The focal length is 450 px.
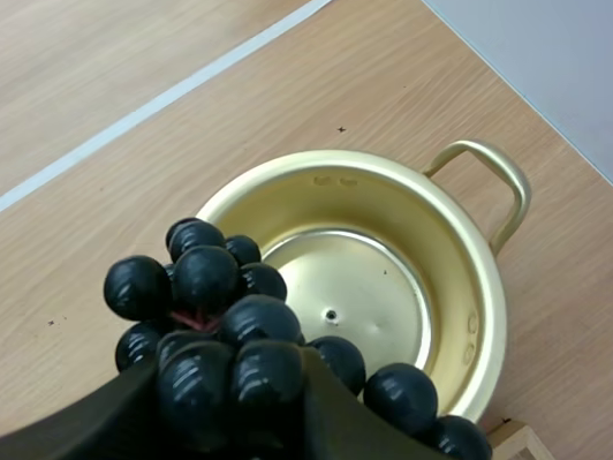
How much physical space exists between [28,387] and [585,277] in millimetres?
365

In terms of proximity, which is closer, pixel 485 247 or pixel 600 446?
pixel 485 247

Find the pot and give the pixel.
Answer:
(376, 281)

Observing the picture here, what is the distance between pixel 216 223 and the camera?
0.776 feet

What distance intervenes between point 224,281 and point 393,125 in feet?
0.770

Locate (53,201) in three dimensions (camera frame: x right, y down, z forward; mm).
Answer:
(-189, -22, 324)

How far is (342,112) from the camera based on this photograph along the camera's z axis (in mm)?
332

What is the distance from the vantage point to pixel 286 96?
340 mm

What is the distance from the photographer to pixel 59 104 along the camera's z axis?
1.150ft

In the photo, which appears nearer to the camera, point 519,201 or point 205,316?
point 205,316

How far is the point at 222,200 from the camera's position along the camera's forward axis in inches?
9.40

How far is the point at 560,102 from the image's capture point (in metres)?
0.321

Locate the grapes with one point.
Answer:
[236,340]

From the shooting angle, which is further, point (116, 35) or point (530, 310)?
point (116, 35)

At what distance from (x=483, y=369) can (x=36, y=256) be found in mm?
298

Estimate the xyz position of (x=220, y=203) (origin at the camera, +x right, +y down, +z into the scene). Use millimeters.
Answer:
(-46, -14, 238)

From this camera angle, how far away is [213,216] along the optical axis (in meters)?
0.236

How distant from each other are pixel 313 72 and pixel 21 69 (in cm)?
24.5

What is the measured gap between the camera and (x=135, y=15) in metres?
0.377
